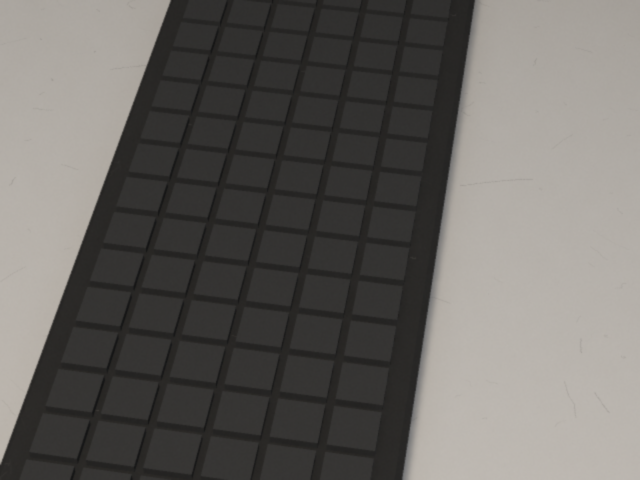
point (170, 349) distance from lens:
54.5 centimetres
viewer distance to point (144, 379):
53.6 centimetres
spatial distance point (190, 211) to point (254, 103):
6.5 centimetres
